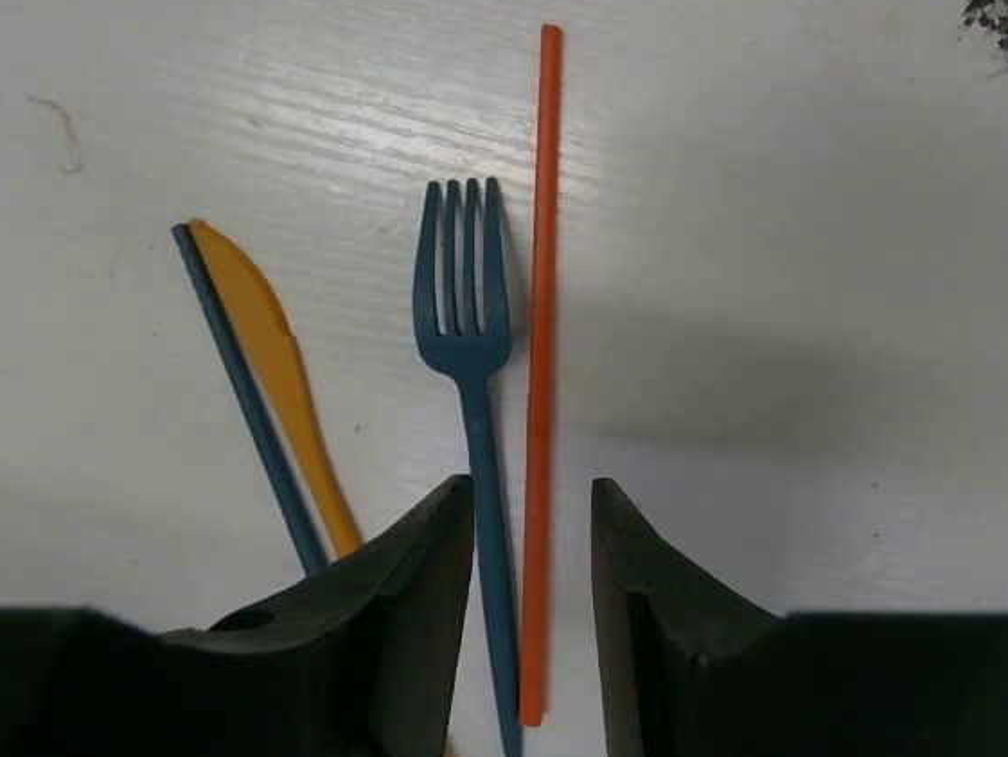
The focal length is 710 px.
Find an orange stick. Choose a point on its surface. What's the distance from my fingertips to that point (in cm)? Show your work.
Where the fingertips would meet: pixel (529, 493), depth ≈ 14.9 cm
Orange stick: pixel (538, 436), depth ≈ 18.4 cm
Forward = object depth - fingertip depth = 18.4 - 14.9 = 3.5 cm
Right of the fingertips ≈ 0.1 cm
Down from the fingertips ≈ -1.1 cm
Straight-line distance = √(forward² + right² + down²) = √(3.5² + 0.1² + (-1.1)²) = 3.7 cm
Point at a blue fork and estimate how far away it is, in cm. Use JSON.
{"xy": [466, 353], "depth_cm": 16.9}
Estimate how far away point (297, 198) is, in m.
0.17
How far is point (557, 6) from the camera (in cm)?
15.6
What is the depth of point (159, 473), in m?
0.20
